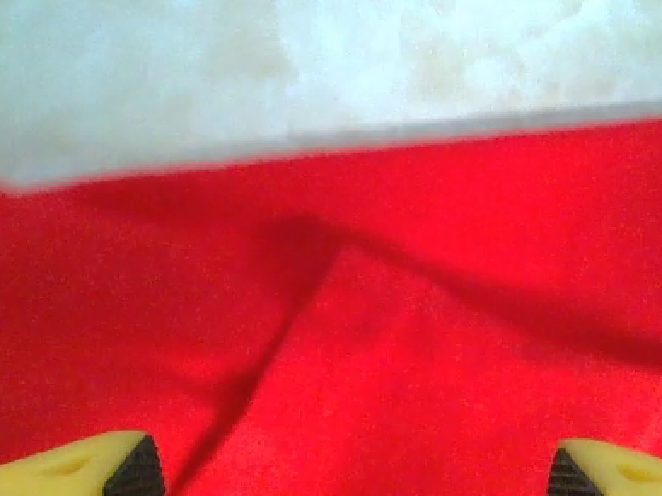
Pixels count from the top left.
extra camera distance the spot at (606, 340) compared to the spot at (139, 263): 4.9 centimetres
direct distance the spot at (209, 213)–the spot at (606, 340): 11.6 centimetres
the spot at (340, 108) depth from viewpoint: 17.0 centimetres
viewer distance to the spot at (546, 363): 17.4 centimetres
